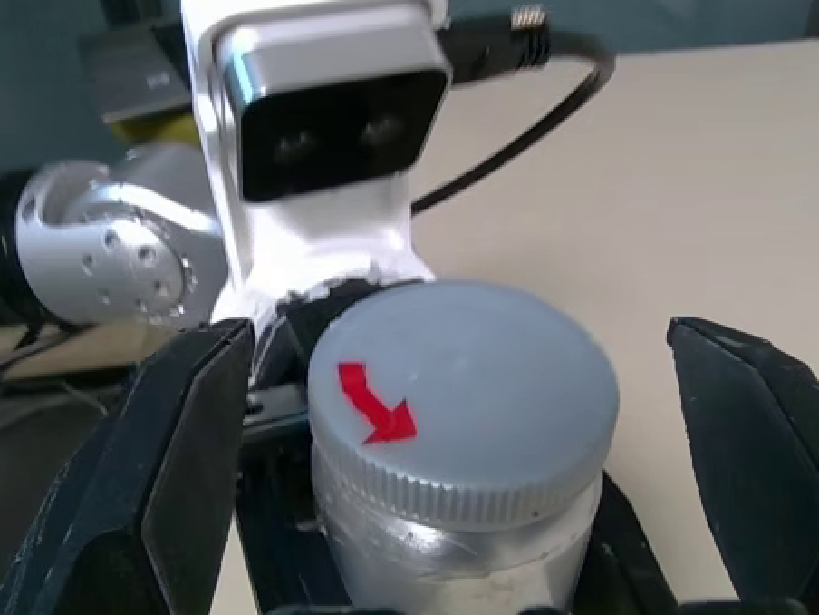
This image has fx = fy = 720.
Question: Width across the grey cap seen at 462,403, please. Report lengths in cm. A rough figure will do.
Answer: 5 centimeters

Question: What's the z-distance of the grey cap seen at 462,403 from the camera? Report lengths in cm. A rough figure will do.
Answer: 12 centimeters

